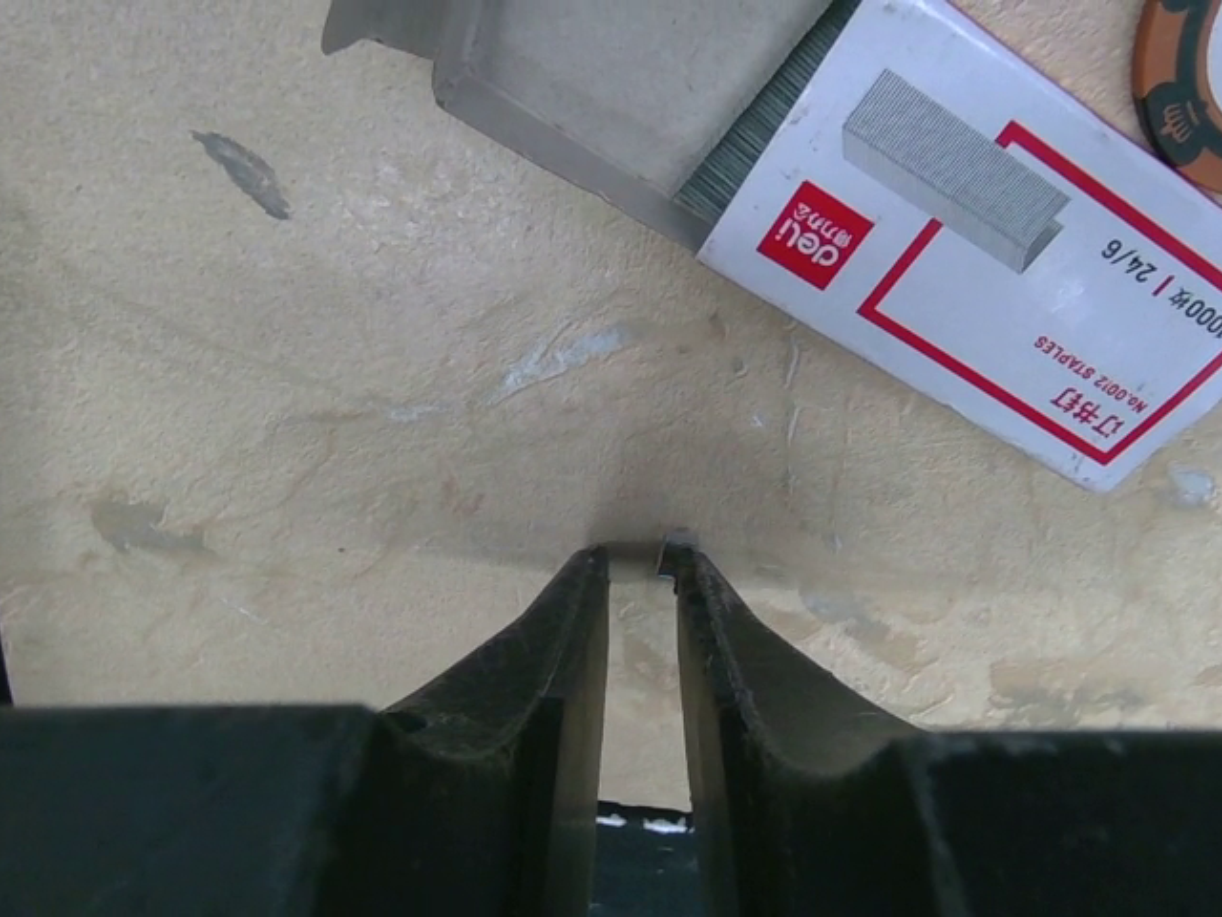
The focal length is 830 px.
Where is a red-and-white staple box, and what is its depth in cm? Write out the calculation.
Location: (1005, 249)
Opposite edges: (932, 396), (1109, 126)
Size in the image = sqrt((1109 - 932)^2 + (396 - 126)^2) = 323 px
Actual size ≈ 3.6 cm
Distance = focal length * actual size / size in the image = 830 * 3.6 / 323 = 9.3 cm
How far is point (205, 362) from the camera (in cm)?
13.3
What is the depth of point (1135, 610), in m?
0.149
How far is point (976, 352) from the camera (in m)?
0.105
